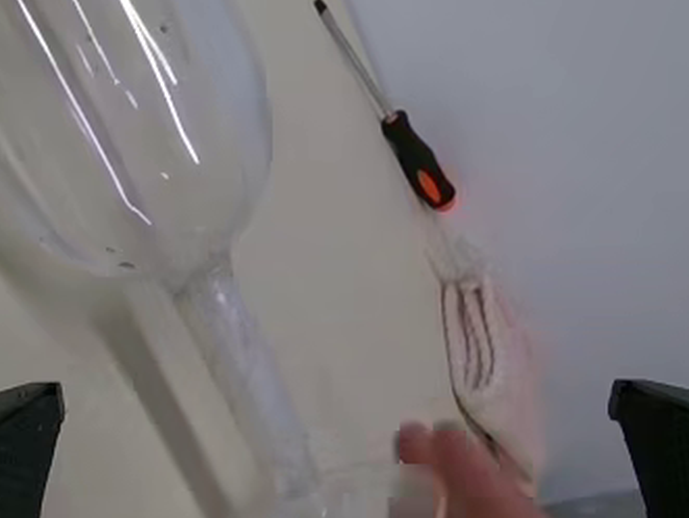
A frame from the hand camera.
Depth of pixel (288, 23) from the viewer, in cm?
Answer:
45 cm from the camera.
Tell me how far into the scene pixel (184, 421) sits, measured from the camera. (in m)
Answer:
0.22 m.
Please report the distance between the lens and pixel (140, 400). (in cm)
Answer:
I'd say 20 cm.
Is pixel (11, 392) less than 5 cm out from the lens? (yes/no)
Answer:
no
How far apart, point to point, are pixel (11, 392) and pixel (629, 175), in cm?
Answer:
About 55 cm, straight-line.
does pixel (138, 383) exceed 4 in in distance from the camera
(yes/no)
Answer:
yes
